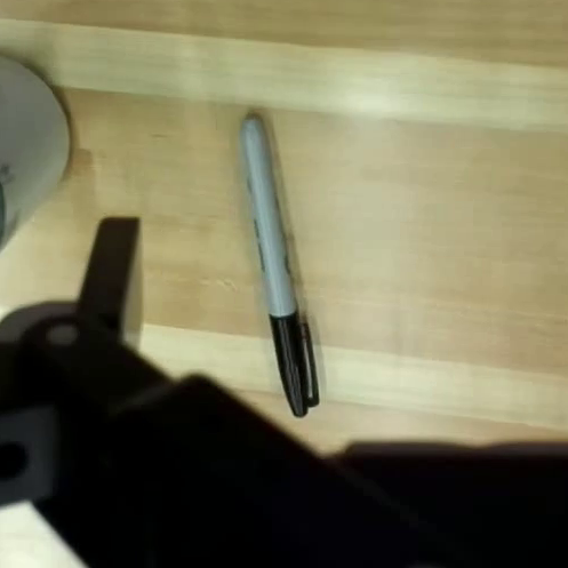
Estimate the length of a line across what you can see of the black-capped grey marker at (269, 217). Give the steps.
Physical size ≈ 13.9 cm
Endpoints: (250, 112), (306, 414)
Apparent size = √((306 − 250)² + (414 − 112)²) = 307 px
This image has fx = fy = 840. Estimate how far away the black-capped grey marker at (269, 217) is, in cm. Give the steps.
Depth = focal length × physical size ÷ apparent size = 840 × 13.9 ÷ 307 = 38.0 cm
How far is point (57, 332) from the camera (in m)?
0.11
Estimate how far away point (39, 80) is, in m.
0.34
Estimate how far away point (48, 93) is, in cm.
34.4
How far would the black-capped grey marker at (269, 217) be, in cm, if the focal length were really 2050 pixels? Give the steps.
Depth = focal length × physical size ÷ apparent size = 2050 × 13.9 ÷ 307 = 92.8 cm
